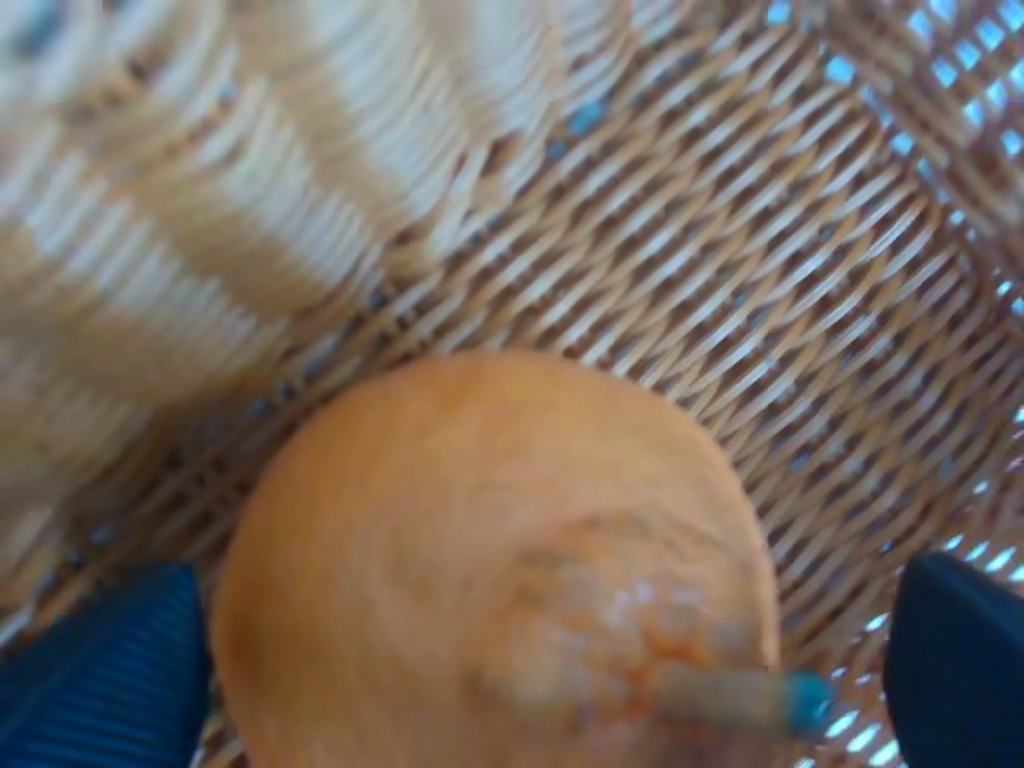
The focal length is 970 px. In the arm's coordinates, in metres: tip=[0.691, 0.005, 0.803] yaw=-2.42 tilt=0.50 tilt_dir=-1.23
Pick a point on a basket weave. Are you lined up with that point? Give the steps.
Basket weave: at (720, 240)
Where the gripper would land: (547, 626)
Error right in the picture: about 0.047 m
Error up in the picture: about 0.063 m
Picture right, in the arm's axes = (cos(yaw), sin(yaw)) = (cos(-2.42), sin(-2.42)) = (-0.751, -0.661)
Picture up, in the arm's axes = (-sin(yaw), cos(yaw)) = (0.661, -0.751)
Move = error right * picture right + error up * picture up = 0.047 * (-0.751, -0.661) + 0.063 * (0.661, -0.751) = (0.006, -0.078) m
Goal = tip + move = (0.691, 0.005) + (0.006, -0.078) = (0.697, -0.073) m
Length of the move = sqrt(0.006^2 + (-0.078)^2) = 0.078 m
Lined up (within 0.02 m)? 0.078 >= 0.02, so no
